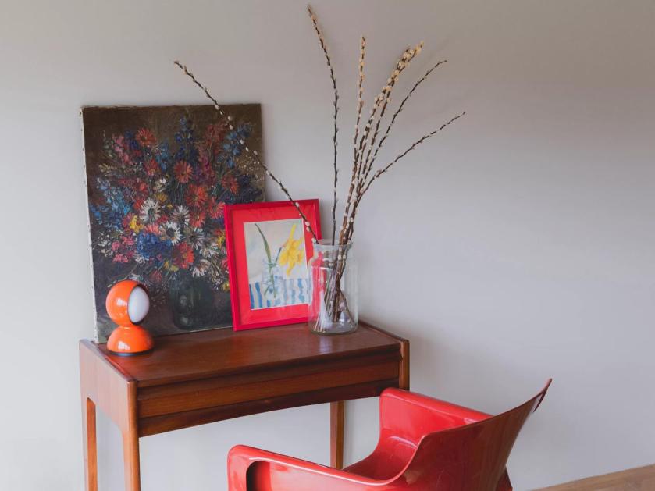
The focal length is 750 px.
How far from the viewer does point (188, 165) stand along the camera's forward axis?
83.7 inches

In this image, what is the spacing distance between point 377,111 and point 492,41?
19.9 inches

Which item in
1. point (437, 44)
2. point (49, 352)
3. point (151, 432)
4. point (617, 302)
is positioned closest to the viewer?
point (151, 432)

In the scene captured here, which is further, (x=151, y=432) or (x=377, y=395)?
(x=377, y=395)

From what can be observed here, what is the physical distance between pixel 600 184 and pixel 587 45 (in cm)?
52

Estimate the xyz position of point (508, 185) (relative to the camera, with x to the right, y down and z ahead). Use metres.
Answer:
(0.65, -0.21, 2.69)

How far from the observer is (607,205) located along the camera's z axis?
2.87 meters

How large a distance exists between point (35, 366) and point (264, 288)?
26.5 inches

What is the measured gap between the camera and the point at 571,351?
2900mm

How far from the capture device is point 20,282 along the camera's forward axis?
6.60 ft

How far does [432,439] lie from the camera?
1.41m

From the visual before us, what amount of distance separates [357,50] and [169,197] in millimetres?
773

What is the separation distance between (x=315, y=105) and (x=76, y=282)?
2.94 ft

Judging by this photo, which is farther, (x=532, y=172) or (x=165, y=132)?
(x=532, y=172)

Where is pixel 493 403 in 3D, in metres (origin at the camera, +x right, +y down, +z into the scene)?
(0.61, 0.58, 2.77)

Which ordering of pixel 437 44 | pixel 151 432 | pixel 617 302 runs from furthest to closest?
1. pixel 617 302
2. pixel 437 44
3. pixel 151 432

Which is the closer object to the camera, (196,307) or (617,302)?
(196,307)

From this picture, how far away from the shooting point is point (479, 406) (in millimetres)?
2741

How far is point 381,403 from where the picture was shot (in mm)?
2049

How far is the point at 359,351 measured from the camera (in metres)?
2.01

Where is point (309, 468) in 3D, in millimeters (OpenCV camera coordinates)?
(-38, 469, 1574)

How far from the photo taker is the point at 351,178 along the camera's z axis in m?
2.39

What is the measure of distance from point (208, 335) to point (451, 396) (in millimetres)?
1003
